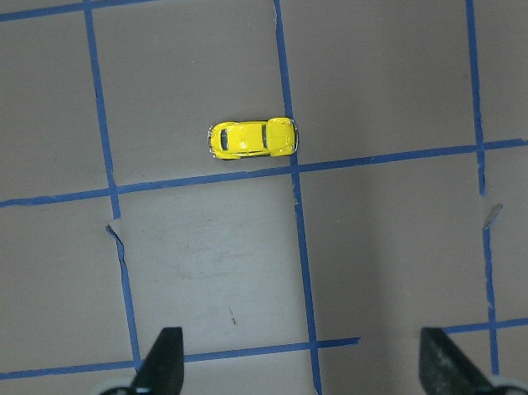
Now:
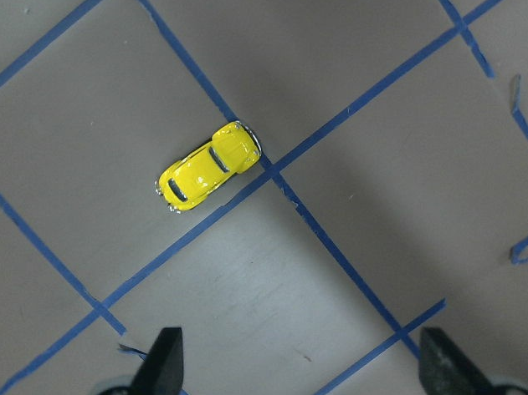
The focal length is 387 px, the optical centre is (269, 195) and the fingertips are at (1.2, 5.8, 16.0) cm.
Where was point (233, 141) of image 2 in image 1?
[281, 130]
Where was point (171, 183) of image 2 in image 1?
[223, 132]
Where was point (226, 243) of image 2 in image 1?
[231, 199]
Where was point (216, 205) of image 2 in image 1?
[241, 168]
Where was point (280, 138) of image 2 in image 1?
[314, 149]
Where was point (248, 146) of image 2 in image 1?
[289, 140]
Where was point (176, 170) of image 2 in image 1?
[231, 126]
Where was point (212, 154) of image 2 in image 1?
[262, 130]
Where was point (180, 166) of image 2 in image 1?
[235, 125]
